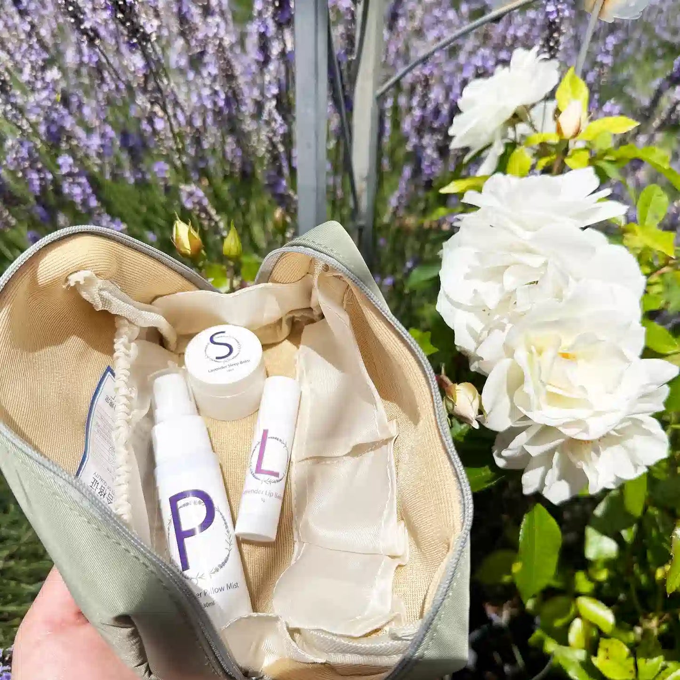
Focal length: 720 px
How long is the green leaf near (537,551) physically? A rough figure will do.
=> 0.04 m
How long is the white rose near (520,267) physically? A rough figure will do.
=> 0.08 m
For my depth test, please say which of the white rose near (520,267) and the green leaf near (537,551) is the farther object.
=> The green leaf
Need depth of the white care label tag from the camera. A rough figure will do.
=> 0.34 m
